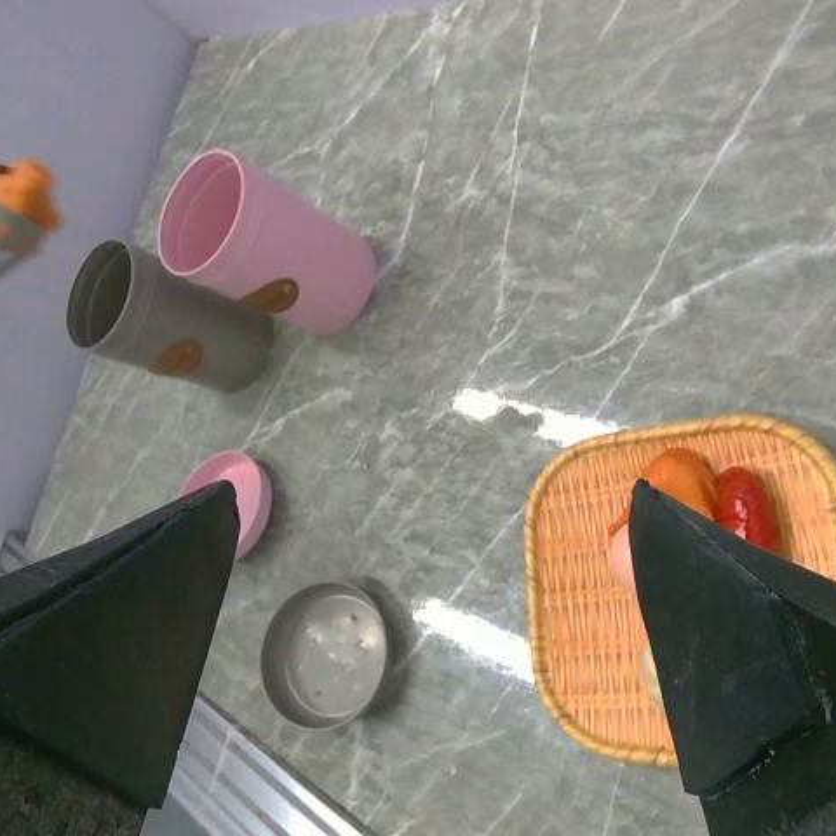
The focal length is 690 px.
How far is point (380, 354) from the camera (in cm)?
61.0
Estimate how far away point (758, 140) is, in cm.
46.4
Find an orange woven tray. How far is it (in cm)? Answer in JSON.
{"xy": [586, 619], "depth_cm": 44.4}
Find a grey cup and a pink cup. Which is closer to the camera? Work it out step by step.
Grey cup: at (136, 314), depth ≈ 57.1 cm
Pink cup: at (241, 235), depth ≈ 51.4 cm
Comparison: 51.4 < 57.1
Closer: pink cup
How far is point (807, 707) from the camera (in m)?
0.073
